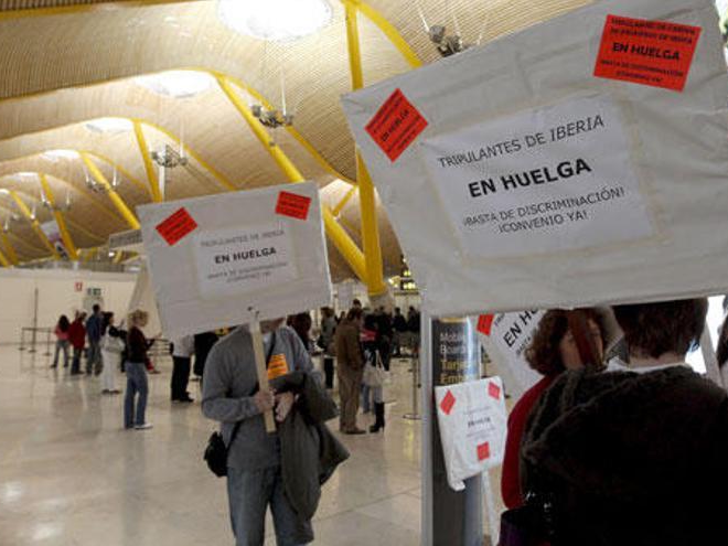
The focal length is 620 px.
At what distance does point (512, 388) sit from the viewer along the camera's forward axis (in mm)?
2822

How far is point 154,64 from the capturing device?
16.6 meters

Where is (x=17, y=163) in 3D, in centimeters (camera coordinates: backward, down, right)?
(-3295, -574, -1823)

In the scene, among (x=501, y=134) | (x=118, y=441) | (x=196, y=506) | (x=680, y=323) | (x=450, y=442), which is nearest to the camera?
(x=680, y=323)

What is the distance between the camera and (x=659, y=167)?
131 centimetres

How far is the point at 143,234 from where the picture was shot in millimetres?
3023

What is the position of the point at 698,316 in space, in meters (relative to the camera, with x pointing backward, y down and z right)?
(-1.26, 0.09, 0.70)

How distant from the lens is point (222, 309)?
3.01 metres

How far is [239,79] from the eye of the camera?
19080 mm

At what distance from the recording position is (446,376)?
3.79 metres

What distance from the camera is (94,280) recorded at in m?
31.3

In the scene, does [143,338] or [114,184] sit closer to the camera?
[143,338]

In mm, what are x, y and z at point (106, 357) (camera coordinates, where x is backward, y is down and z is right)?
(-11780, 1605, -4858)

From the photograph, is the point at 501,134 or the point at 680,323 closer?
the point at 680,323

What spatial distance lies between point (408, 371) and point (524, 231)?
15.3 metres

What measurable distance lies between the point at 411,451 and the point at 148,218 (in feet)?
16.7

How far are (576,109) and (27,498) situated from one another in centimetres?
576

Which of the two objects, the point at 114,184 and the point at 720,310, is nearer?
the point at 720,310

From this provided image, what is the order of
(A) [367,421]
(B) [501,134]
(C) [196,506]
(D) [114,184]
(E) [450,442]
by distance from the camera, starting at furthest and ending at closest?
(D) [114,184]
(A) [367,421]
(C) [196,506]
(E) [450,442]
(B) [501,134]

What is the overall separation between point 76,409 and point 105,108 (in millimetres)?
15877

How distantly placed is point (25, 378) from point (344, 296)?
31.0 feet

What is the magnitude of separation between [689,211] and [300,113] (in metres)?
18.6

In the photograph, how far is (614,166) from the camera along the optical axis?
1356 millimetres
